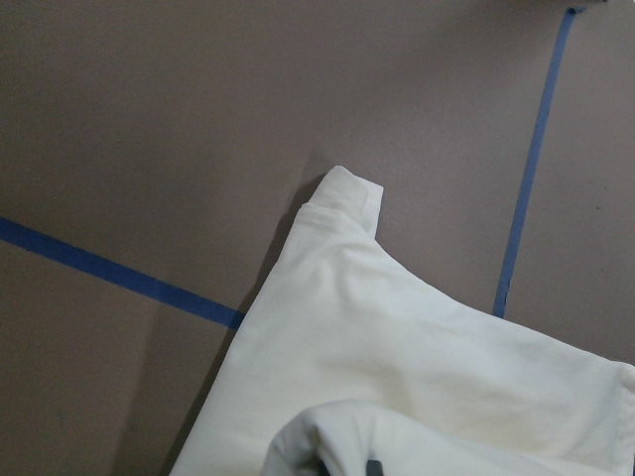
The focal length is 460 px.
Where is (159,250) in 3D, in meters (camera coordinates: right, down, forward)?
(-0.083, 0.005, 0.243)

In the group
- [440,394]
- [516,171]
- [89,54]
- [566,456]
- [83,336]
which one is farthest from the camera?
[516,171]

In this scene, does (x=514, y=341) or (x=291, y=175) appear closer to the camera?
(x=291, y=175)

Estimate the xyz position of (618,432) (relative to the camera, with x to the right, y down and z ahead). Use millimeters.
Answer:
(215, 137, 327)

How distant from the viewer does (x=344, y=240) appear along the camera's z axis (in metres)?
0.279

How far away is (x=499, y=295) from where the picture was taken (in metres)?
0.318

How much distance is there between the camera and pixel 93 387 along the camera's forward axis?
22.2 cm

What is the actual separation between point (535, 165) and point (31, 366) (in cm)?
34.8

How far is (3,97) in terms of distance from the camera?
0.228m

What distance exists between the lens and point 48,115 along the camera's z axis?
23.4 cm

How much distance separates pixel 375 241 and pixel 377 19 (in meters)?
0.156

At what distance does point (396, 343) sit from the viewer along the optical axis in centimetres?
27.6

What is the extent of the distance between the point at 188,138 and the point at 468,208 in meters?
0.192

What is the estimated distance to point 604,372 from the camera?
1.094 feet

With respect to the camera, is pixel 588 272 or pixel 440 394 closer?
pixel 440 394

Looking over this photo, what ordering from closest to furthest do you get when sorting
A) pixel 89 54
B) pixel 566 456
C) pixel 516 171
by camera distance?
pixel 89 54
pixel 566 456
pixel 516 171

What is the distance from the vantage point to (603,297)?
355mm

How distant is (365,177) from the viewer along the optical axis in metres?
0.295

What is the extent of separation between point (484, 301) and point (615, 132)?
0.681 feet

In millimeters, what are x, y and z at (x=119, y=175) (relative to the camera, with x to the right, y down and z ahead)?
(-104, -34, 242)

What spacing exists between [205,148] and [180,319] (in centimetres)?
9.6

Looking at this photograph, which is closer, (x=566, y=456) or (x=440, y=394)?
(x=440, y=394)

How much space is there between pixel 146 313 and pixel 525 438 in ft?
0.812
